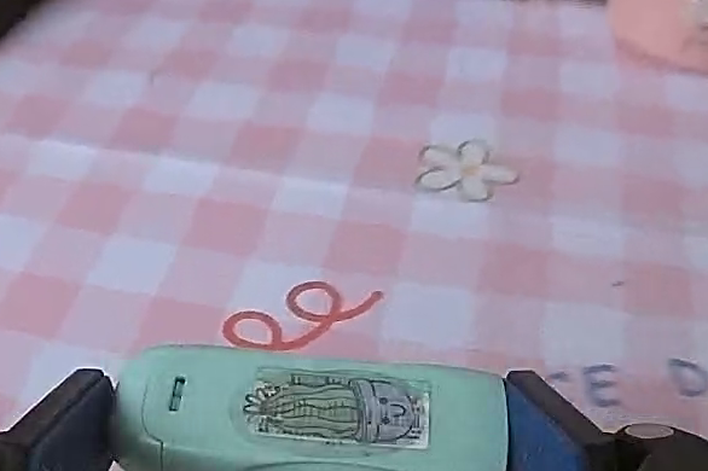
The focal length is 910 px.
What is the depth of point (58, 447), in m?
0.11
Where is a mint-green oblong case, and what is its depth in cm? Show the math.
Pixel: (309, 440)
Opposite edges: (115, 413), (507, 447)
Size in pixels = √((507 − 115)² + (447 − 413)²) = 393 px
Real size ≈ 5.7 cm
Distance from the camera = focal length × real size / size in pixels = 910 × 5.7 / 393 = 13.2 cm
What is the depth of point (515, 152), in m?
0.36
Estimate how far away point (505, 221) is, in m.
0.33
